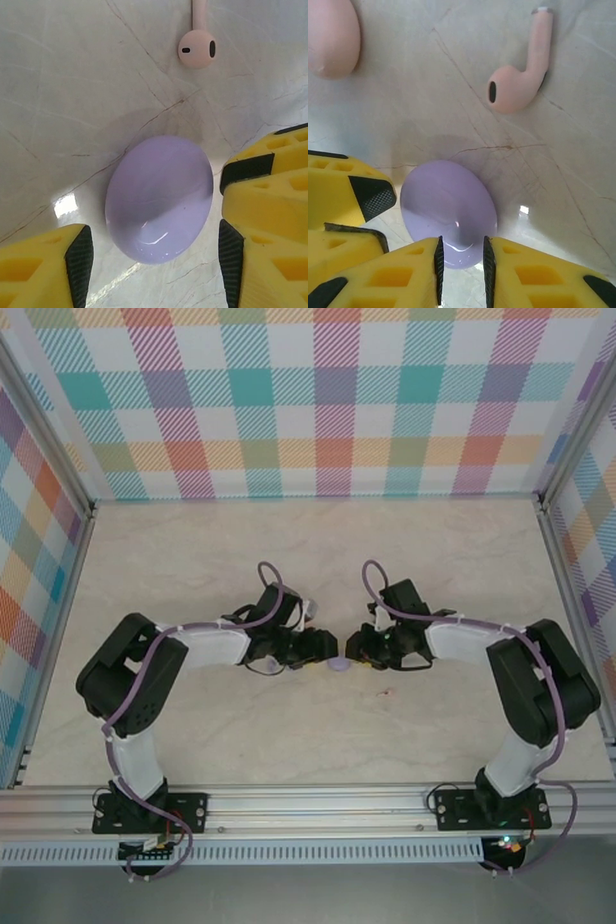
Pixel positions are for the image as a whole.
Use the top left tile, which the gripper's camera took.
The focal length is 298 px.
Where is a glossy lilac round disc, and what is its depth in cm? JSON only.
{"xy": [158, 198], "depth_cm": 10.3}
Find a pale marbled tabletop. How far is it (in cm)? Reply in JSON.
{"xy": [8, 59], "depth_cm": 8.0}
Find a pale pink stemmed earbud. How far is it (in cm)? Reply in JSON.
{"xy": [198, 44], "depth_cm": 11.6}
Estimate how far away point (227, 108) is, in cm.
15.7
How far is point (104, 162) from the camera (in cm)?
10.7
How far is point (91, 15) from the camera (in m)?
0.095
